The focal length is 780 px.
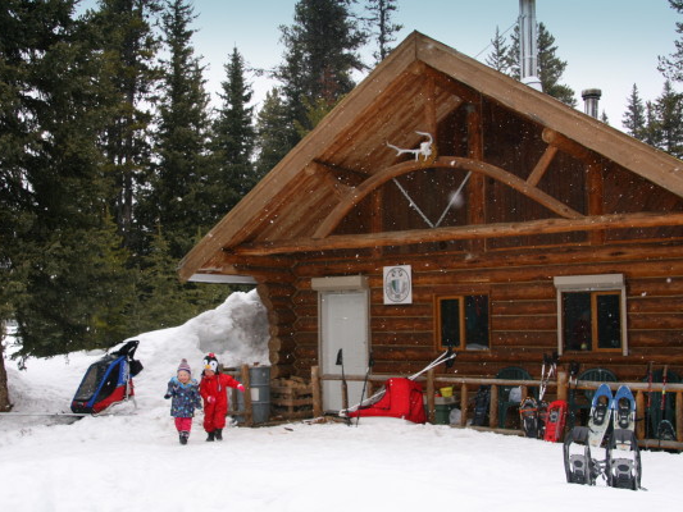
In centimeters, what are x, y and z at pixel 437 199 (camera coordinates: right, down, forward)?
(169, -100, 1376)

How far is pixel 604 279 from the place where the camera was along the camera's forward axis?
12.2m

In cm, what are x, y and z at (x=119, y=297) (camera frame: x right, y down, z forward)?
(-436, 82, 1532)

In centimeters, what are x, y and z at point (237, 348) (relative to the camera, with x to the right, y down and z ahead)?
(-248, 222, 1865)

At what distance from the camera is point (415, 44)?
11.8 m

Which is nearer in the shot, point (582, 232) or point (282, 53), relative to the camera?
point (582, 232)

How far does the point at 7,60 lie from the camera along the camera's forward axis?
14141 mm

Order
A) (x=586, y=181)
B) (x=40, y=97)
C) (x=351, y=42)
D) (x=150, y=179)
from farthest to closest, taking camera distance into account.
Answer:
(x=351, y=42) → (x=150, y=179) → (x=40, y=97) → (x=586, y=181)

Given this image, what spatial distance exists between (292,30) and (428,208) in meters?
25.3

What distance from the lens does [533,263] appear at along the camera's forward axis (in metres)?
12.9

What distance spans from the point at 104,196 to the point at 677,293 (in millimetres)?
10443

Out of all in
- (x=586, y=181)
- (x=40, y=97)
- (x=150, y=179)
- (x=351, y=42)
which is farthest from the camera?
(x=351, y=42)

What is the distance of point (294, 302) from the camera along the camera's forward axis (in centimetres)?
1538

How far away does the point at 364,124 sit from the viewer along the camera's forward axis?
12.8m

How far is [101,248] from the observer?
14.4 metres

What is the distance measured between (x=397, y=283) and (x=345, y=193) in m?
2.40

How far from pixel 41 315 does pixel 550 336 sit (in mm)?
9457

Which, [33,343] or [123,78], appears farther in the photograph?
[123,78]

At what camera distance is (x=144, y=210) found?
28656mm

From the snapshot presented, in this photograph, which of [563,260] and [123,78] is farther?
[123,78]

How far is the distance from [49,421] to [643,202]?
1092 cm

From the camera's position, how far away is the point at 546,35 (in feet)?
142

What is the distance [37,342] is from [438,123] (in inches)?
345
